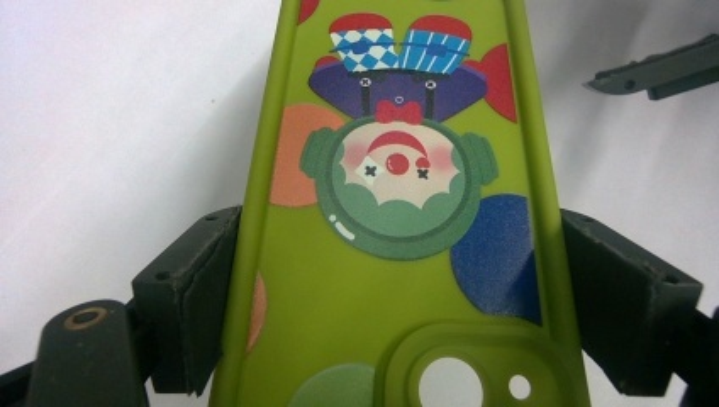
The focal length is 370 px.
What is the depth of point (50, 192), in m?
0.151
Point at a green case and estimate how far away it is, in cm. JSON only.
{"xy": [401, 307], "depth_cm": 7.3}
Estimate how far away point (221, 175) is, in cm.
15.8
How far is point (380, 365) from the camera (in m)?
0.070
